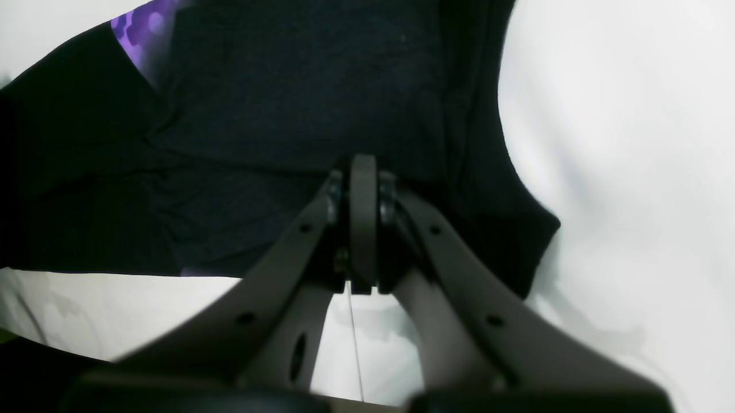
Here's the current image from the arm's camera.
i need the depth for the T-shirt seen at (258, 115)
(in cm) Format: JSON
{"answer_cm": 19}
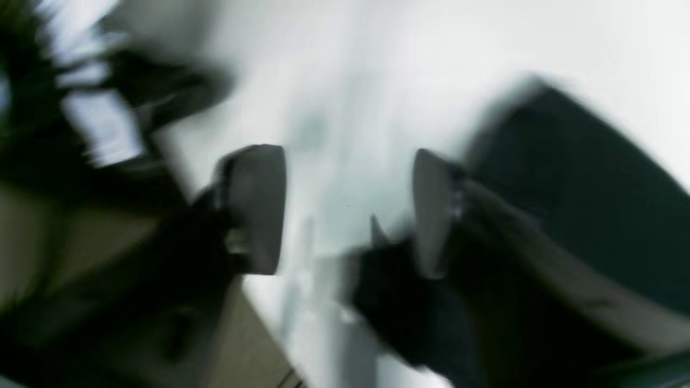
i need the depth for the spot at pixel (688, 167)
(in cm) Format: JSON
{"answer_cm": 20}
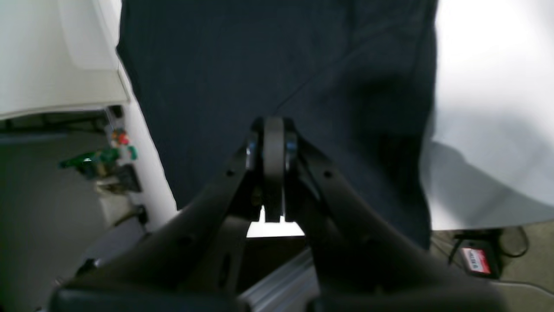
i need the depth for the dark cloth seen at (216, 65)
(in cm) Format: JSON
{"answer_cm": 30}
